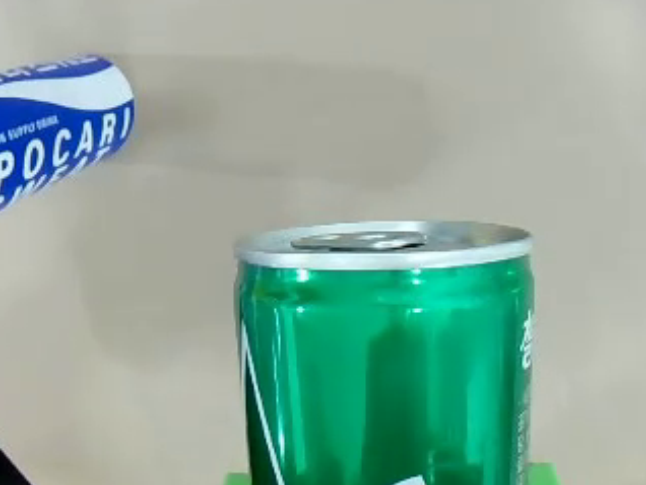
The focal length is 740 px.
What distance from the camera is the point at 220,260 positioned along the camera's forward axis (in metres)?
0.36

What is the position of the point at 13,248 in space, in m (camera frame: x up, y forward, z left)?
(-0.001, 0.376, 0.168)

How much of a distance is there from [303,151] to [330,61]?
42 millimetres

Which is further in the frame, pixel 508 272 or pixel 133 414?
pixel 133 414

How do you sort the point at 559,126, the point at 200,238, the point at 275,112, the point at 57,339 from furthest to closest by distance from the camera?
1. the point at 57,339
2. the point at 200,238
3. the point at 275,112
4. the point at 559,126

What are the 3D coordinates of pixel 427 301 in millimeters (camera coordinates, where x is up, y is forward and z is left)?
(-8, 105, -15)

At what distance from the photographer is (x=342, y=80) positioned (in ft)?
1.05

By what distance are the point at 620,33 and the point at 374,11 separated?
10.6 cm

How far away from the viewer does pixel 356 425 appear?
0.351 ft

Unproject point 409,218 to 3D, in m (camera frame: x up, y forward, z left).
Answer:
(0.011, 0.331, -0.039)

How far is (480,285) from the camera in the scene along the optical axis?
0.353 ft

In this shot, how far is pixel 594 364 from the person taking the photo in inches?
13.21

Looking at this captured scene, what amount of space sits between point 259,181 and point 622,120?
166 millimetres

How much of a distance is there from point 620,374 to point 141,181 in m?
0.25

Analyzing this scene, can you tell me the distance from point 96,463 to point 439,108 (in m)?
0.28

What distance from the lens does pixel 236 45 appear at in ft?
1.06

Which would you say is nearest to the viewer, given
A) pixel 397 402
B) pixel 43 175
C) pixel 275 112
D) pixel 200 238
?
pixel 397 402

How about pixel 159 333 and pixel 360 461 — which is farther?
pixel 159 333

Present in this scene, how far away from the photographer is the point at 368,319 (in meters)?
0.10

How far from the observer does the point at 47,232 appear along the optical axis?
0.37 meters

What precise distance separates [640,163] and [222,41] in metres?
0.19

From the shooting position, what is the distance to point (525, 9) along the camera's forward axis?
0.967 ft

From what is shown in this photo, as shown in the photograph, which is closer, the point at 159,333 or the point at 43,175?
the point at 43,175
